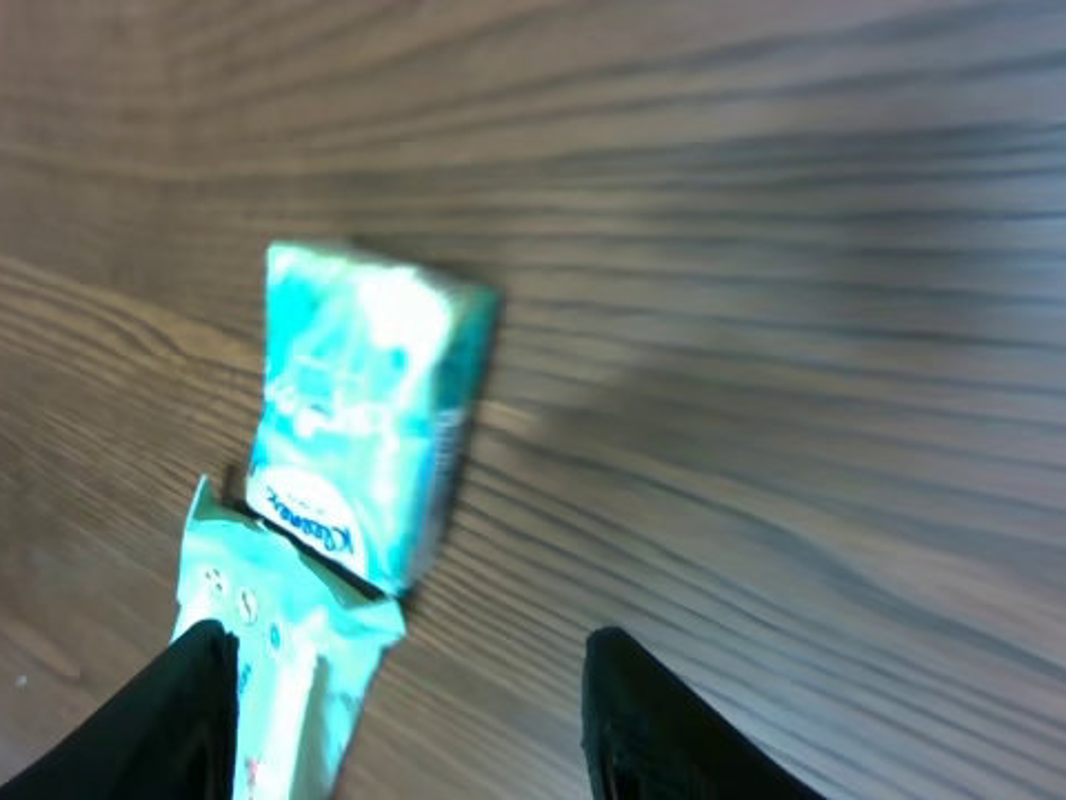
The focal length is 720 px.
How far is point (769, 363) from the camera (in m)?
0.142
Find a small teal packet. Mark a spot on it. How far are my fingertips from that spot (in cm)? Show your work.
Where the fingertips would meet: at (427, 662), depth ≈ 9.5 cm
Small teal packet: at (378, 325), depth ≈ 15.5 cm
Ahead = object depth − fingertip depth = 15.5 − 9.5 = 6.0 cm
Right of the fingertips ≈ -1.1 cm
Down from the fingertips ≈ -5.0 cm
Distance = √(ahead² + right² + down²) = √(6.0² + (-1.1)² + (-5.0)²) = 7.9 cm
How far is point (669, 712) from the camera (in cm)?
6.8
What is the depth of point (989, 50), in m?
0.117
